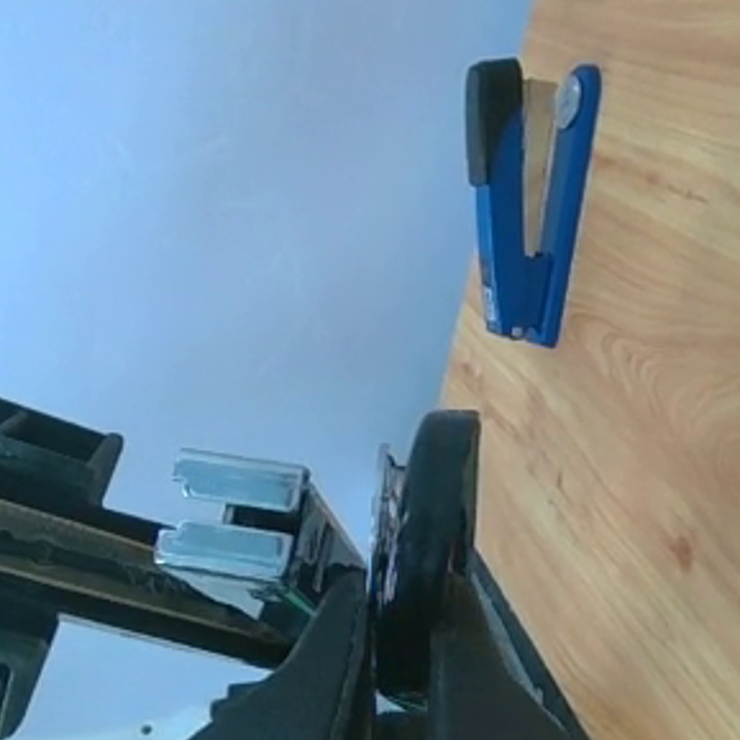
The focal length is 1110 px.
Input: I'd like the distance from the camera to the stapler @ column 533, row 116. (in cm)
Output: 59.0cm.
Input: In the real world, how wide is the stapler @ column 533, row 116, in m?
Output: 0.057m.
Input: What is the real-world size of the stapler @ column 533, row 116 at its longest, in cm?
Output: 13.8cm.
